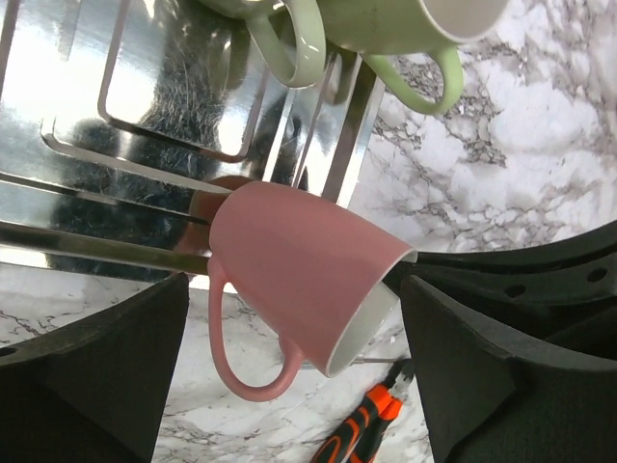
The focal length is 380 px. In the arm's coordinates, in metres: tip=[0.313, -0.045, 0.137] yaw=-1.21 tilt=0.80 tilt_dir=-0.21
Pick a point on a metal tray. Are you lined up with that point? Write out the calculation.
Metal tray: pixel (136, 101)
Going straight down, the gripper lands at: (244, 250)
Error right in the picture ≈ -0.041 m
Error up in the picture ≈ 0.079 m
Picture right, in the arm's axes = (cos(yaw), sin(yaw)) = (cos(-1.21), sin(-1.21)) = (0.353, -0.936)
Picture up, in the arm's axes = (-sin(yaw), cos(yaw)) = (0.936, 0.353)
Move = error right * picture right + error up * picture up = -0.041 * (0.353, -0.936) + 0.079 * (0.936, 0.353) = (0.059, 0.066) m
Goal = tip + move = (0.313, -0.045) + (0.059, 0.066) = (0.372, 0.021) m
Length of the move = sqrt(0.059^2 + 0.066^2) = 0.089 m
Lined up (within 0.02 m)? 0.089 >= 0.02, so no
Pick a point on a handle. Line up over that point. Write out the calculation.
Handle: pixel (264, 393)
Going straight down, the gripper lands at: (244, 250)
Error right in the picture ≈ -0.005 m, after correcting for the viewing angle (in raw pixels, the point is right of the landing spot)
Error up in the picture ≈ -0.063 m
Picture right, in the arm's axes = (cos(yaw), sin(yaw)) = (cos(-1.21), sin(-1.21)) = (0.353, -0.936)
Picture up, in the arm's axes = (-sin(yaw), cos(yaw)) = (0.936, 0.353)
Move = error right * picture right + error up * picture up = -0.005 * (0.353, -0.936) + (-0.063) * (0.936, 0.353) = (-0.061, -0.018) m
Goal = tip + move = (0.313, -0.045) + (-0.061, -0.018) = (0.252, -0.063) m
Length of the move = sqrt((-0.061)^2 + (-0.018)^2) = 0.064 m
Lined up to begin with (within 0.02 m)? 0.064 >= 0.02, so no
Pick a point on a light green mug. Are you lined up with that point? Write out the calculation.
Light green mug: pixel (303, 72)
Going straight down, the gripper lands at: (244, 250)
Error right in the picture ≈ 0.027 m
Error up in the picture ≈ 0.087 m
Picture right, in the arm's axes = (cos(yaw), sin(yaw)) = (cos(-1.21), sin(-1.21)) = (0.353, -0.936)
Picture up, in the arm's axes = (-sin(yaw), cos(yaw)) = (0.936, 0.353)
Move = error right * picture right + error up * picture up = 0.027 * (0.353, -0.936) + 0.087 * (0.936, 0.353) = (0.091, 0.005) m
Goal = tip + move = (0.313, -0.045) + (0.091, 0.005) = (0.404, -0.040) m
Length of the move = sqrt(0.091^2 + 0.005^2) = 0.091 m
Lined up (within 0.02 m)? 0.091 >= 0.02, so no
